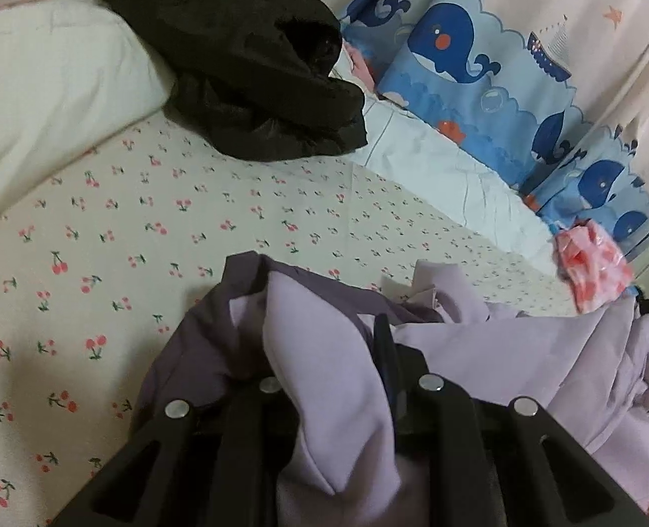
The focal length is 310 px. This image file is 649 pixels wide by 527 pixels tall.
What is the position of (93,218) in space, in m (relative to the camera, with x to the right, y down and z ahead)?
(-0.182, -0.033, 0.192)

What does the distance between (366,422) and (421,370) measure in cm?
2.9

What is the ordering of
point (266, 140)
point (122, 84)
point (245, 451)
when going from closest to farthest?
point (245, 451) < point (122, 84) < point (266, 140)

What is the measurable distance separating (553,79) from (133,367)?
1235mm

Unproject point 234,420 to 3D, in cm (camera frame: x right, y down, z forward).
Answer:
(-2.2, 3.8, 6.6)

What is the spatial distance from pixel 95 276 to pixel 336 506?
200 mm

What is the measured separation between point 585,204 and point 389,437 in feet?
3.803

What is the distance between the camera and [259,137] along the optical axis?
0.356 metres

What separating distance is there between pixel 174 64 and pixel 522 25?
1009mm

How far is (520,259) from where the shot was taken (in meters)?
0.628

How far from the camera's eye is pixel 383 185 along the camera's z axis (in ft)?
1.699

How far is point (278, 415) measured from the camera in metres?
0.072

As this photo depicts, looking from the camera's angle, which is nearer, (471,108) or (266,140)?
(266,140)

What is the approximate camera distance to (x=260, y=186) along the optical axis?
0.345 m

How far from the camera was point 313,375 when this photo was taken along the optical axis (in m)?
0.074

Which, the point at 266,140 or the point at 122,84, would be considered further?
the point at 266,140

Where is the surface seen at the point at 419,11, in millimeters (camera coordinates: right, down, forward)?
(271, -768, 676)

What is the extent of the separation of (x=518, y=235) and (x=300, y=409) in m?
0.810

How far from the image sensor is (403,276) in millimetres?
359

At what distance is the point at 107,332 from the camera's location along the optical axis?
154 millimetres

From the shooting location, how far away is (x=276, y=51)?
0.965ft

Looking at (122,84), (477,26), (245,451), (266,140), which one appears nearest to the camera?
(245,451)
